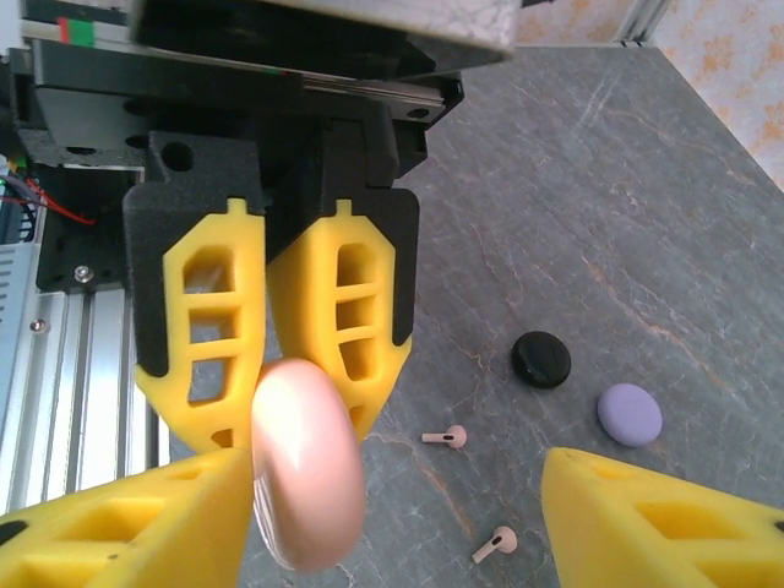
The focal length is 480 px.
The estimated depth of the lavender case at [630, 414] from the camera is fifteen inches.
The span of the black case at [540, 359] from edge to edge is two inches.
